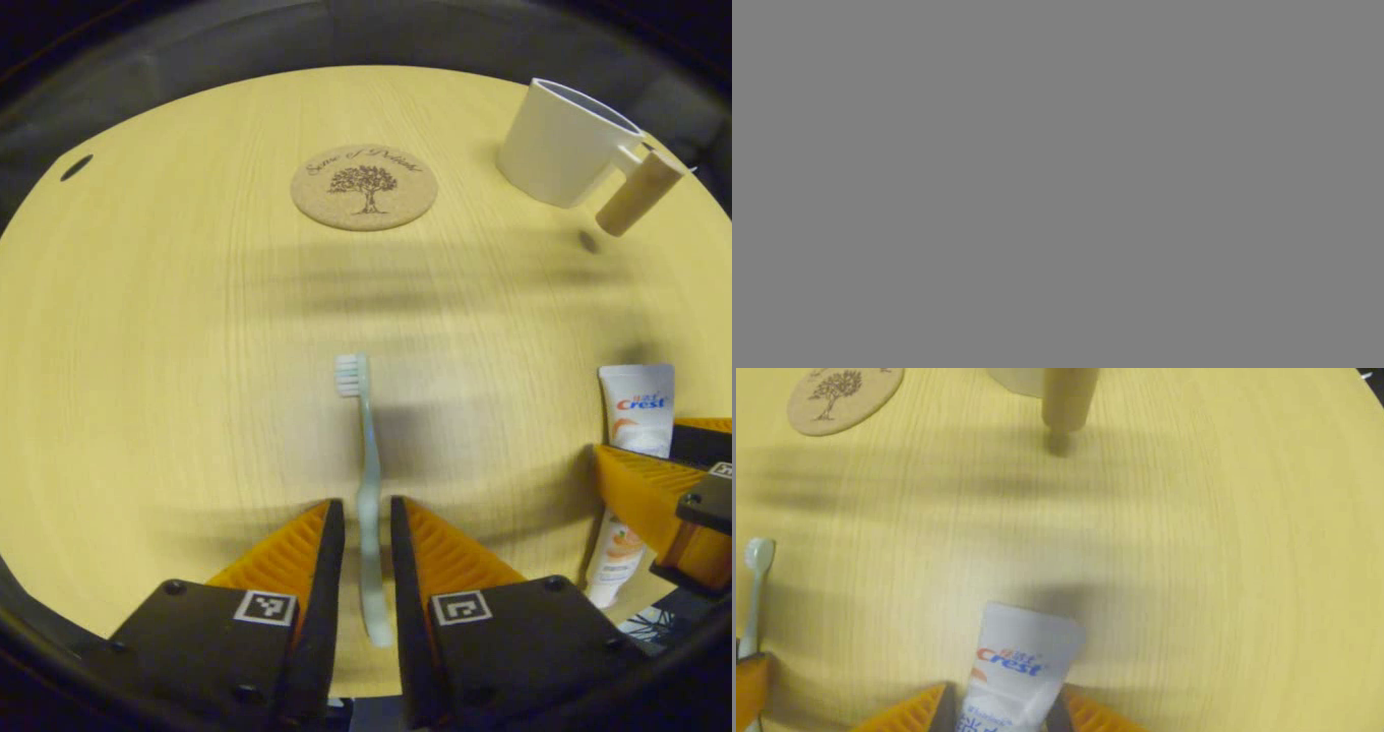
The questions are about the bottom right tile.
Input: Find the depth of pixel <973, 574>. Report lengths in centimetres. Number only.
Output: 15.0
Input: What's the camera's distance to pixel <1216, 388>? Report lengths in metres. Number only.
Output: 0.189
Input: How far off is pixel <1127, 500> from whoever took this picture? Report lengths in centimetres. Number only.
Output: 16.4
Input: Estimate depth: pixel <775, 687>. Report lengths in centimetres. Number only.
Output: 12.1
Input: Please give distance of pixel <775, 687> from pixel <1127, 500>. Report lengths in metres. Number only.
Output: 0.234
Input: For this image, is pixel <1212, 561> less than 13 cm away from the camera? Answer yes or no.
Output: no
